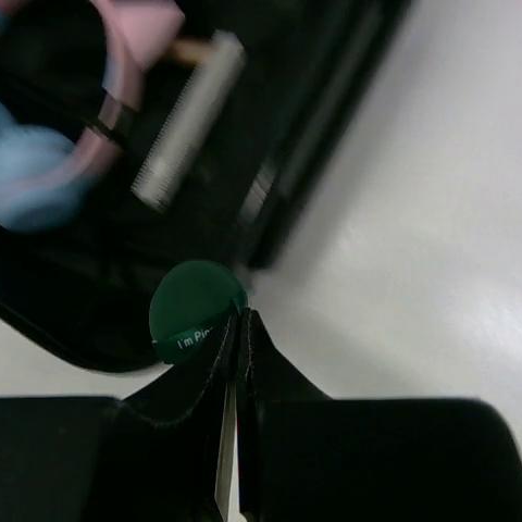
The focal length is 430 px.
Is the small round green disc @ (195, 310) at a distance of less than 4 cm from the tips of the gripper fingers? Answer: Yes
